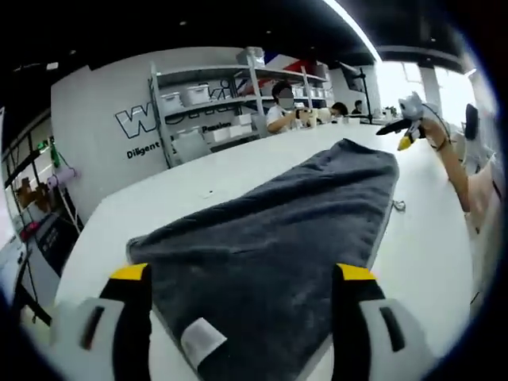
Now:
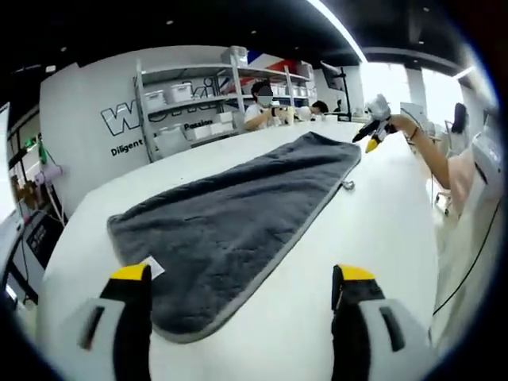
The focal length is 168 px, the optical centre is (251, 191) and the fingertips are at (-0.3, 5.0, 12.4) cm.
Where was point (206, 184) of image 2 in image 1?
[247, 203]
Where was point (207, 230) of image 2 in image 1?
[263, 270]
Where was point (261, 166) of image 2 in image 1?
[308, 181]
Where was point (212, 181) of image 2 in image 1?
[254, 199]
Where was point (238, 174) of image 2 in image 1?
[283, 190]
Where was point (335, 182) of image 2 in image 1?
[387, 202]
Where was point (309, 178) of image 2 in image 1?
[362, 198]
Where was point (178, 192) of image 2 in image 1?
[214, 213]
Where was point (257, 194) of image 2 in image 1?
[310, 218]
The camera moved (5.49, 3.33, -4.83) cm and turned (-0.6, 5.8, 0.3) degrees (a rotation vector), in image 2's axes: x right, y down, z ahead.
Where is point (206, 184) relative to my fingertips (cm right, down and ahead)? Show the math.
Match in image 1: (247, 203)
Lens distortion: small
Corrected for the turn = (247, 203) rotated by (0.6, -5.8, -0.3) degrees = (230, 201)
Shift in x = 230 − 206 = 24 px
Pixels from centre = 230 − 251 = -21 px
Depth = (focal length × move right − pixels from centre × move ahead) ÷ shift = (168 × 5.49 − (-21) × (-4.83)) ÷ 24 = (922.32 − 101.43) ÷ 24 = 820.89 ÷ 24 = 34.2 cm
Right of the camera ≈ -9.4 cm
Down from the camera ≈ -1.4 cm
Offset = (right, down, depth) − fingertips = (-9.4, -1.4, 34.2) − (-0.3, 5.0, 12.4) = (-9.1, -6.4, 21.8) cm
Between the fingers? no
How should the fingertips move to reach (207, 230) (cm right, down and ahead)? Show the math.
Match in image 1: (263, 270)
Lens distortion: too large to triangulate
Depth ≈ 22.0 cm
Right of the camera ≈ -6.0 cm
Down from the camera ≈ 5.4 cm
Offset = (right, down, depth) − fingertips = (-6.0, 5.4, 22.0) − (-0.3, 5.0, 12.4) = (-5.7, 0.4, 9.6) cm
Between the fingers? no
